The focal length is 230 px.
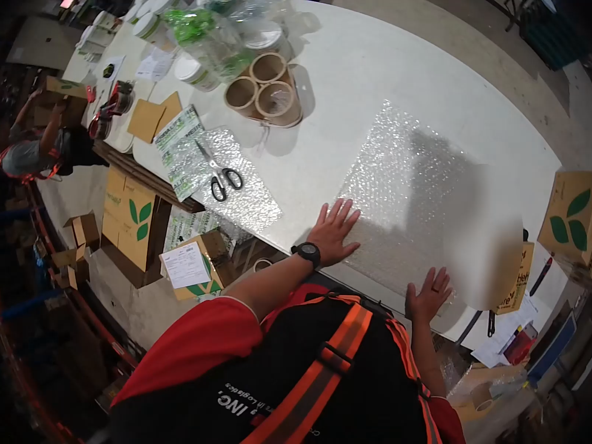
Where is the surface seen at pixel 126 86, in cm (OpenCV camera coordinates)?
(-69.5, -56.7, 61.3)

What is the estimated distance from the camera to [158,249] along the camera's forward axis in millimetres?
983

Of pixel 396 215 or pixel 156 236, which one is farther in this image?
pixel 156 236

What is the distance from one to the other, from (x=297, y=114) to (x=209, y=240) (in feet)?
1.74

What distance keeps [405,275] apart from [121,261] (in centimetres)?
149.7

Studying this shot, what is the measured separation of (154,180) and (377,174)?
73.8 centimetres

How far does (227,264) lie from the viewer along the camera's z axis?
817 mm

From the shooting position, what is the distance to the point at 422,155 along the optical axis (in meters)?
0.48

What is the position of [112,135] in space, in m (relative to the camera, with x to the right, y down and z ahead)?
(-0.813, -0.392, 0.712)

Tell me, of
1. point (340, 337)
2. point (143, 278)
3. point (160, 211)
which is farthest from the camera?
point (143, 278)

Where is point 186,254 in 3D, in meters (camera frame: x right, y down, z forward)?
(-0.402, 0.120, 0.759)

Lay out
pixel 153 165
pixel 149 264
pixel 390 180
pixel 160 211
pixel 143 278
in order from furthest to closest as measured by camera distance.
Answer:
pixel 143 278 > pixel 149 264 > pixel 160 211 > pixel 153 165 > pixel 390 180

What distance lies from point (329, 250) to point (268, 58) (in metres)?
0.48

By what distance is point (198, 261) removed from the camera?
74.5cm

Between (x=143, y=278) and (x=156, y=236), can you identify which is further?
(x=143, y=278)

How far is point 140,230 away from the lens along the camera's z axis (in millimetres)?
891

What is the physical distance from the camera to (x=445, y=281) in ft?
1.63

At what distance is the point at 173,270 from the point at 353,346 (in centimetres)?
78.8

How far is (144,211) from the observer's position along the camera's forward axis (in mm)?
868

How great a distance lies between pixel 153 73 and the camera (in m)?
0.61

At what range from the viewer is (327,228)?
0.53 meters

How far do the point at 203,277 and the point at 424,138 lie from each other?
32.07 inches

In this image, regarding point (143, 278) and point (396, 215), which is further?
point (143, 278)
